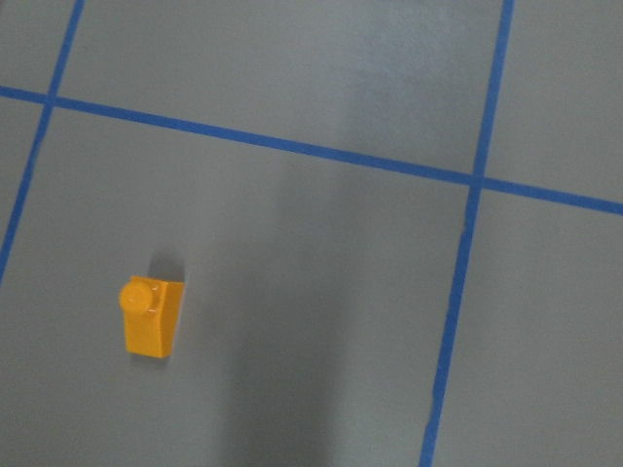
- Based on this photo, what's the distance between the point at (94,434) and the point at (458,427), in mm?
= 311
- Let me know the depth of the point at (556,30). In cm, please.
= 40.8
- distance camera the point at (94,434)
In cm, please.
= 39.3
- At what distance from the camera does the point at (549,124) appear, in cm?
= 39.6
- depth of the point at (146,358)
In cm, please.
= 39.9
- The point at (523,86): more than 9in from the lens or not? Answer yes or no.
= yes
